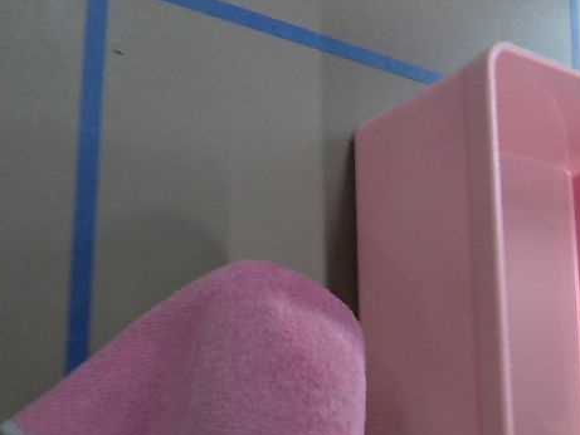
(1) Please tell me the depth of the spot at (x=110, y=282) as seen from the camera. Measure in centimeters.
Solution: Approximately 26.1 cm
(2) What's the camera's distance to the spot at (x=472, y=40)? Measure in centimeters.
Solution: Approximately 43.3 cm
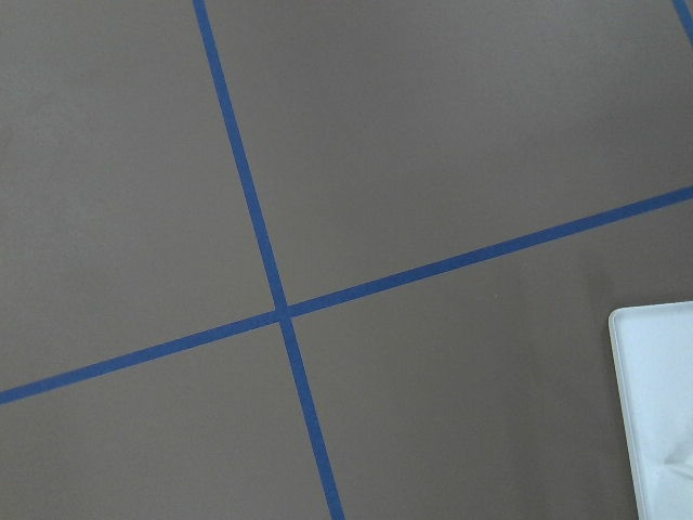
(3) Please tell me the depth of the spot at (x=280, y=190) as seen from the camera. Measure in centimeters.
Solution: Approximately 42.3 cm
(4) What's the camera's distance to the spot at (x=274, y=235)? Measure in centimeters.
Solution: Approximately 41.8 cm
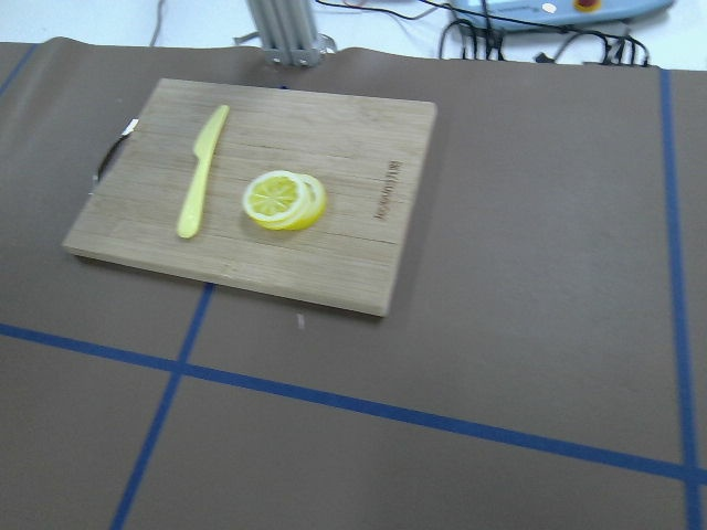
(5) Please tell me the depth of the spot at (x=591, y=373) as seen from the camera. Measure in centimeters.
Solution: Approximately 38.7 cm
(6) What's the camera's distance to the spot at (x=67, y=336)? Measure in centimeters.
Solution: Approximately 47.0 cm
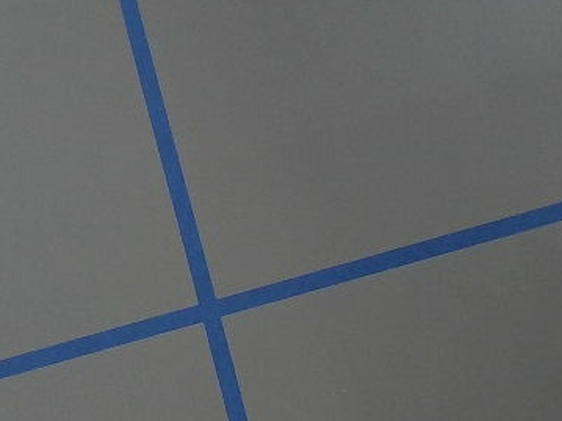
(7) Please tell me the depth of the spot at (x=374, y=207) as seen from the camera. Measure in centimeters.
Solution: Approximately 40.4 cm
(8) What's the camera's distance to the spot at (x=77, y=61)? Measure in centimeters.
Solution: Approximately 43.3 cm
